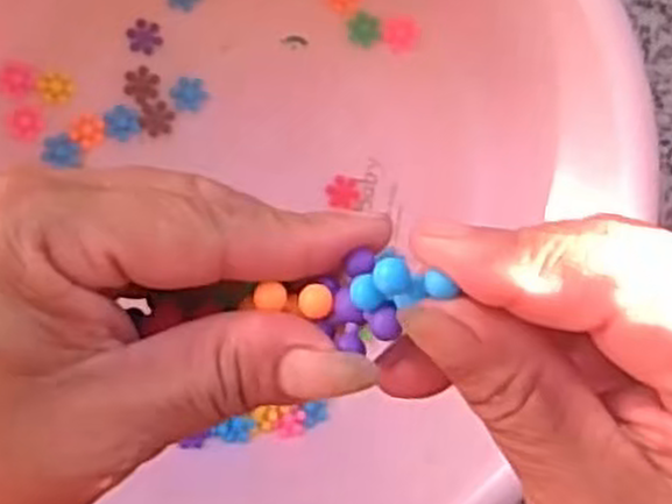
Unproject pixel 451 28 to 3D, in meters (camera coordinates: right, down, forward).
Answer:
(0.084, -0.162, 0.650)

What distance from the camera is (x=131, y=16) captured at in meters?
0.649

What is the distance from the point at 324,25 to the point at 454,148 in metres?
0.134

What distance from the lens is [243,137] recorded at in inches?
27.42

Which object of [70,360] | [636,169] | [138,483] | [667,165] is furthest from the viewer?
[667,165]

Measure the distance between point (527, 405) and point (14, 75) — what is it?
1.802 ft

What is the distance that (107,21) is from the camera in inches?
25.41

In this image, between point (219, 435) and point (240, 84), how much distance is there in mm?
263

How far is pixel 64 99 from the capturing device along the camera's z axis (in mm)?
650

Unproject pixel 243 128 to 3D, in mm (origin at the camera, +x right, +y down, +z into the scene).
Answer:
(-71, -95, 695)

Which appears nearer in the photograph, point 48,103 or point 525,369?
point 525,369

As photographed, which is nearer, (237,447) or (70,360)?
(70,360)

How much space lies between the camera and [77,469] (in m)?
0.186

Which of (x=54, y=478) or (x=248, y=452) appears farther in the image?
(x=248, y=452)

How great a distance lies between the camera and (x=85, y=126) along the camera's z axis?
0.659 metres

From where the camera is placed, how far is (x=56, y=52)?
640 millimetres

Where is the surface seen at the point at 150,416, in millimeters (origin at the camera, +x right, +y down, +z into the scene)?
(-37, 33, 188)

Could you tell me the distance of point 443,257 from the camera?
179 mm

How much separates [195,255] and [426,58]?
0.505 m

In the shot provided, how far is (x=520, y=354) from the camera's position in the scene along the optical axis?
18.4 centimetres

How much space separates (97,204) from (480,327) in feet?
0.264

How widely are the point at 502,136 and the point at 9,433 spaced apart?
52.1 cm

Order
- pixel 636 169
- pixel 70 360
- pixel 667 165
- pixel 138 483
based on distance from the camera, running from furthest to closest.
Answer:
pixel 667 165
pixel 138 483
pixel 636 169
pixel 70 360
